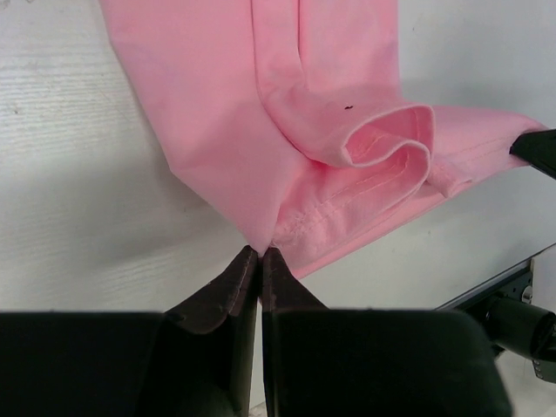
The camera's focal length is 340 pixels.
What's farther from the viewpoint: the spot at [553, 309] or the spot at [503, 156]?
Probably the spot at [553, 309].

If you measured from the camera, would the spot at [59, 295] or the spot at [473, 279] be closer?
The spot at [59, 295] is closer to the camera.

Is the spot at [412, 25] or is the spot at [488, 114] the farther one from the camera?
I'd go with the spot at [412, 25].

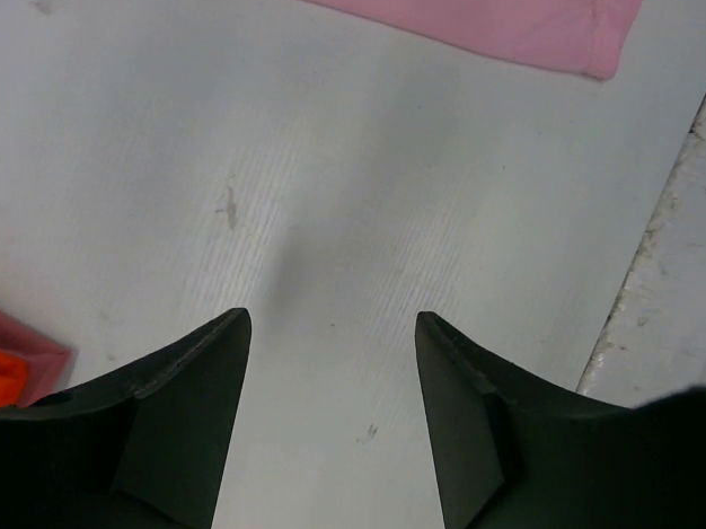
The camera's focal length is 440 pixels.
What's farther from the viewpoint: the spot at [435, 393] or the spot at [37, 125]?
Probably the spot at [37, 125].

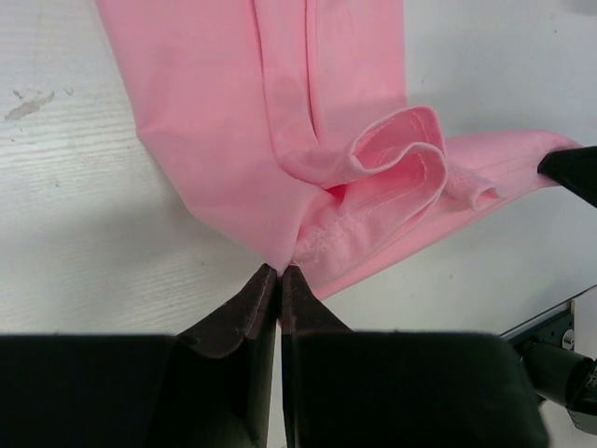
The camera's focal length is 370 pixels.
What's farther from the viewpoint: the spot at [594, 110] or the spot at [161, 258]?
Probably the spot at [594, 110].

